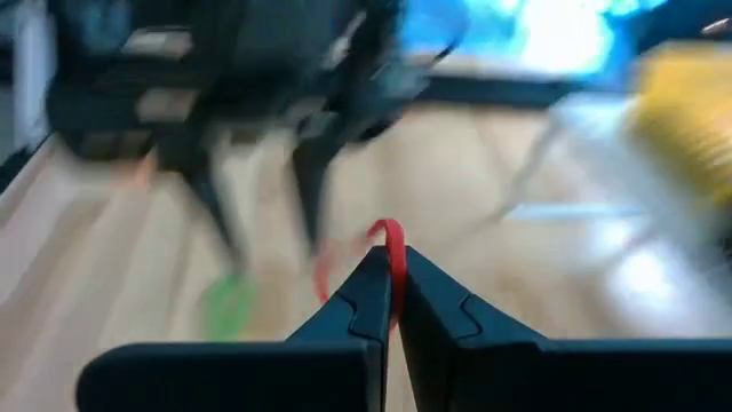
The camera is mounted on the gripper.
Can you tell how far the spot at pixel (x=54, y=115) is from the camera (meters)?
0.154 meters.
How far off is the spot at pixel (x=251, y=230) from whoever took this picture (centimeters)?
34.7 centimeters.
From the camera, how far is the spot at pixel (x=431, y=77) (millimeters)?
544 millimeters.
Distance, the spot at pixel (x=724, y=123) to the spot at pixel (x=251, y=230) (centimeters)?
34.7 centimeters.
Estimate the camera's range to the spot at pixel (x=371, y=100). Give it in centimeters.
22.1 centimeters.
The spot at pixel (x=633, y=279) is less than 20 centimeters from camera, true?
Nope.
